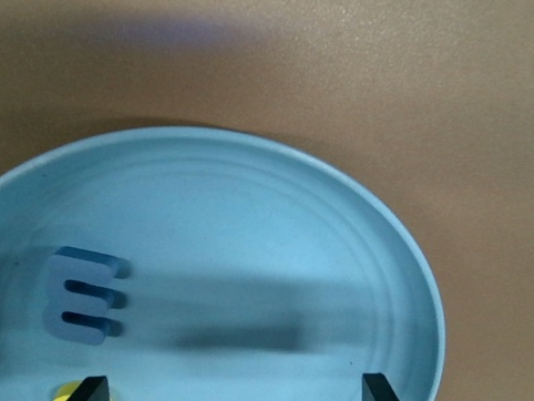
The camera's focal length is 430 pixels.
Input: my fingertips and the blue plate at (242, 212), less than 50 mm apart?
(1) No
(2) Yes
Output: 1
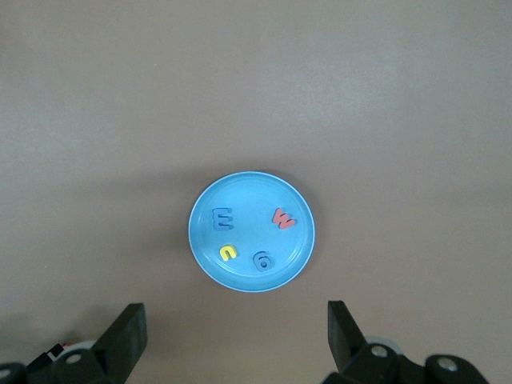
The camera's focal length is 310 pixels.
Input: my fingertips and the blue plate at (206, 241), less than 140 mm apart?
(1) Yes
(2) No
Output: 2
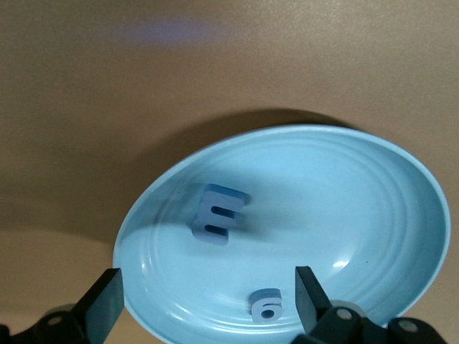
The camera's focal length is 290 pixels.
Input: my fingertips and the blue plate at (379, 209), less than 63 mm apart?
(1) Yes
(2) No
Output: 2
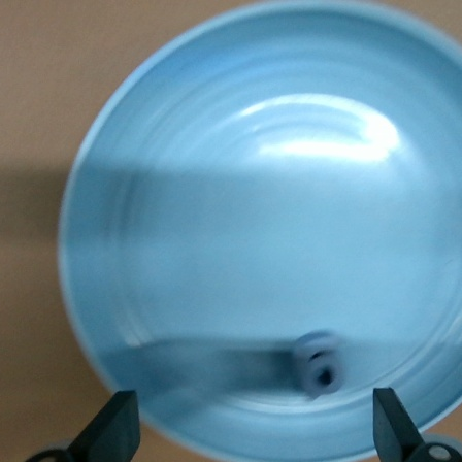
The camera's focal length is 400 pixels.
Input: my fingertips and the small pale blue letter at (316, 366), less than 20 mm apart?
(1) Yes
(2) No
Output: 2
